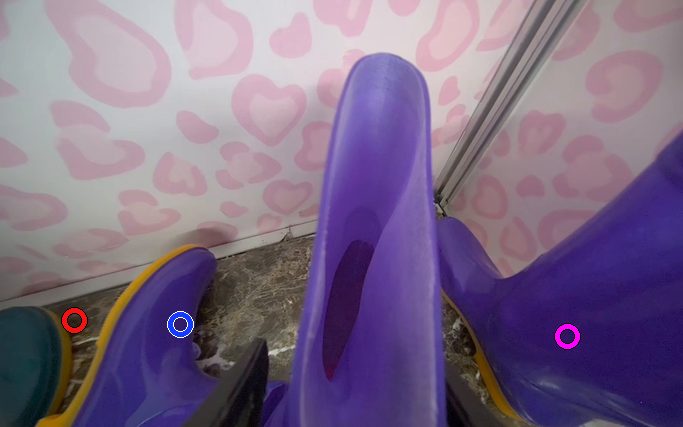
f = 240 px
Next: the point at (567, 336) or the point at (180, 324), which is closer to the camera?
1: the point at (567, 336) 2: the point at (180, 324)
1
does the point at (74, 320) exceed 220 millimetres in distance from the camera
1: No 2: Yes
2
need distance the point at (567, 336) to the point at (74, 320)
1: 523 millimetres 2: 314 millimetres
1
